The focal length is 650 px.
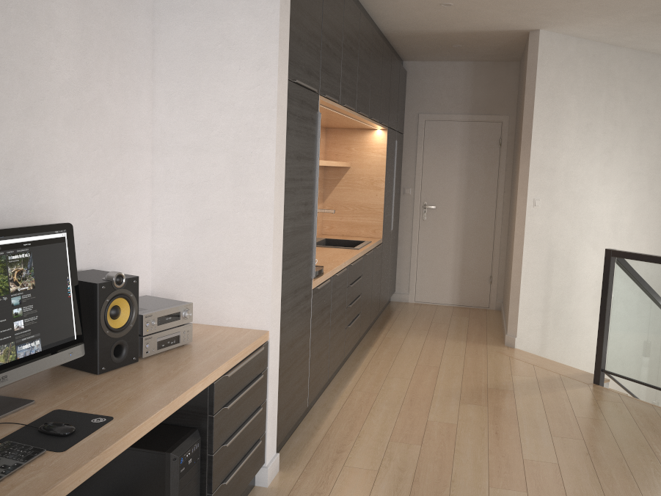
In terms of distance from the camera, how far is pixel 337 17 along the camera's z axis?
3.85m

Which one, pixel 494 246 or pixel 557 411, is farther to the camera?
pixel 494 246

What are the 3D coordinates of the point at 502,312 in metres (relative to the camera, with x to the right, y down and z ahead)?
(1.80, 0.67, 6.82)

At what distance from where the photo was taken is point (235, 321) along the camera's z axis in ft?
9.90

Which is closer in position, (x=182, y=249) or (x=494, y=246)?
(x=182, y=249)

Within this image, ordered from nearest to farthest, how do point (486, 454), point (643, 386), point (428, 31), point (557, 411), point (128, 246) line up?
point (128, 246)
point (486, 454)
point (557, 411)
point (643, 386)
point (428, 31)

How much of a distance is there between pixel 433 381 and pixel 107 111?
9.96ft

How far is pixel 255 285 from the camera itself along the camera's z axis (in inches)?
117

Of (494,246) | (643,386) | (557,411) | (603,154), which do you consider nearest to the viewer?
(557,411)

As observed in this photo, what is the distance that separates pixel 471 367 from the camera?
16.6 ft

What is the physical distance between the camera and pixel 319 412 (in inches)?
158

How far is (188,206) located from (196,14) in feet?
2.82

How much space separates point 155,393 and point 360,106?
3.11 metres

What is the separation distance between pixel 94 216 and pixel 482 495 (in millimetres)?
2154

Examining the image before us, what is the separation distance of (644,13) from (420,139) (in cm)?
287

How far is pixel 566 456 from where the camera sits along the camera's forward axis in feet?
11.6

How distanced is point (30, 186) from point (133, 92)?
781 millimetres

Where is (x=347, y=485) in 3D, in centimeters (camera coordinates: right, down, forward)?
(8, 113, 311)

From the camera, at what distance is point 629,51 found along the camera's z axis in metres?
5.98

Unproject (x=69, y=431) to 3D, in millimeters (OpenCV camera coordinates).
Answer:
(-709, 497, 1771)

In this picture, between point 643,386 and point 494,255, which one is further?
point 494,255

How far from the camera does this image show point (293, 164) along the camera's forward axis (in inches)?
125

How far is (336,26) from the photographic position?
3.84m
